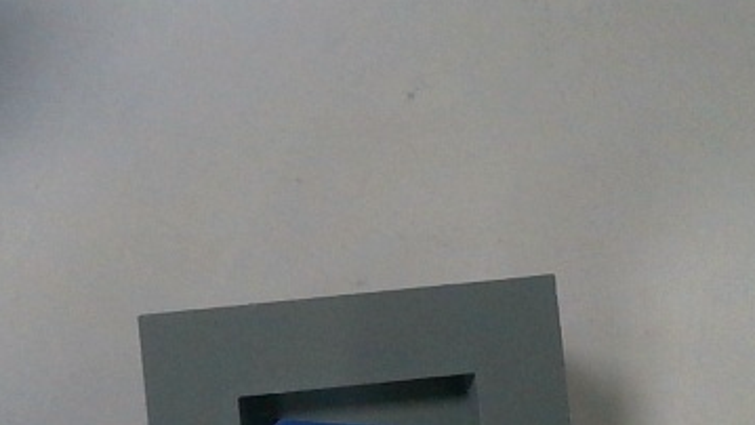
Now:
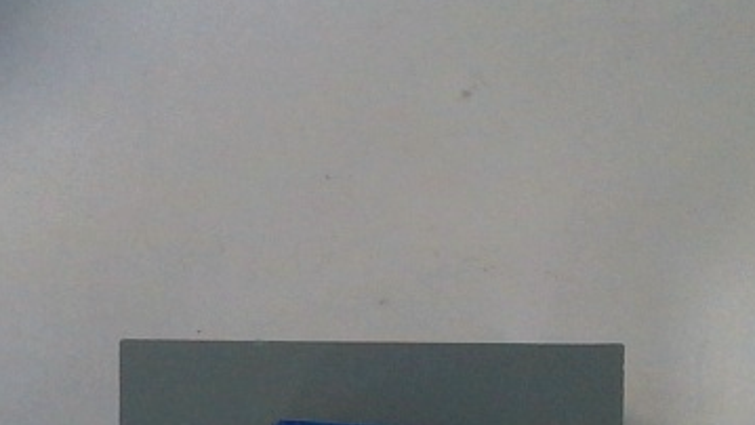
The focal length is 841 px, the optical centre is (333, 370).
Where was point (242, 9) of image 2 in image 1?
[209, 45]
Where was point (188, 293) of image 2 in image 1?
[187, 295]
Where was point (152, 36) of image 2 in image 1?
[133, 77]
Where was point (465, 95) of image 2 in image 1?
[411, 97]
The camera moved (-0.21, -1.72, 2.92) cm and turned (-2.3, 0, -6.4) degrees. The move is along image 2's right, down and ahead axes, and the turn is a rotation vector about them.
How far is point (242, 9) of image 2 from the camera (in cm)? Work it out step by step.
Match in image 1: (209, 45)
Lens distortion: small
Corrected for the turn = (209, 45) rotated by (2.3, 0, 6.4) degrees = (246, -6)
Shift in y = -6 − 9 = -15 px
Pixels from centre = -6 − 370 = -376 px
Depth = (focal length × move down − pixels from centre × move ahead) / shift = (841 × (-1.72) − (-376) × 2.92) / (-15) = (-1446.52 − (-1097.92)) / (-15) = -348.6 / (-15) = 23.2 cm
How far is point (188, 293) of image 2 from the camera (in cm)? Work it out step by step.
Match in image 1: (187, 295)
Lens distortion: small
Corrected for the turn = (187, 295) rotated by (2.3, 0, 6.4) degrees = (198, 245)
Shift in y = 245 − 293 = -48 px
Pixels from centre = 245 − 370 = -125 px
Depth = (focal length × move down − pixels from centre × move ahead) / shift = (841 × (-1.72) − (-125) × 2.92) / (-48) = (-1446.52 − (-365)) / (-48) = -1081.52 / (-48) = 22.5 cm
